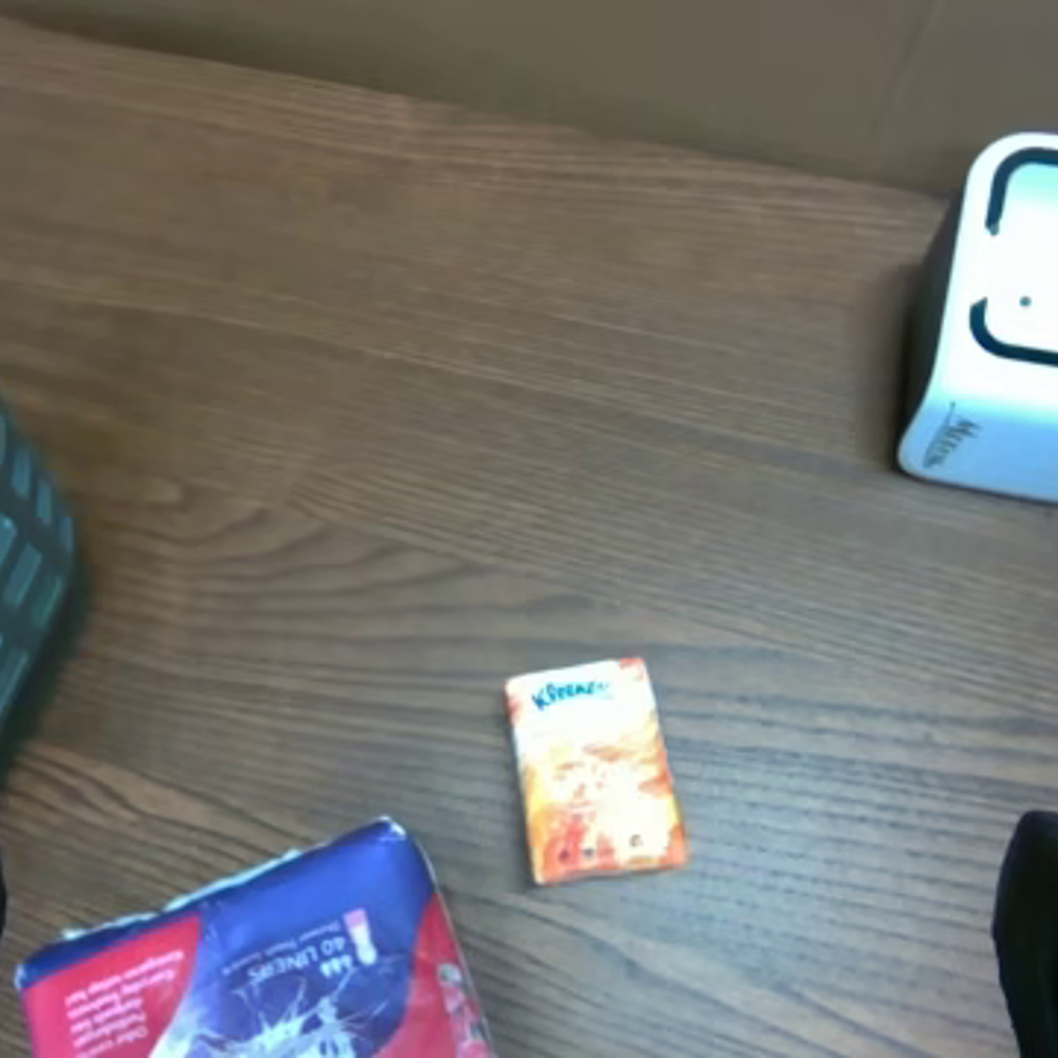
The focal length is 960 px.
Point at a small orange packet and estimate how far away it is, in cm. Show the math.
Location: (606, 827)
Opposite edges: (580, 665), (612, 871)
Size in the image = sqrt((612 - 580)^2 + (871 - 665)^2) = 208 px
Physical size: about 7.2 cm
Distance from the camera = focal length * physical size / size in the image = 960 * 7.2 / 208 = 33.2 cm
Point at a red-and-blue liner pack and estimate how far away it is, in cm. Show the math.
Location: (298, 965)
Opposite edges: (69, 938), (454, 938)
Size in the image = 454 - 69 = 385 px
Physical size: about 12.5 cm
Distance from the camera = focal length * physical size / size in the image = 960 * 12.5 / 385 = 31.2 cm
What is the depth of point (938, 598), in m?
0.388
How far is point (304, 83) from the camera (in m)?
0.531
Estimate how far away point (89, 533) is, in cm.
42.2
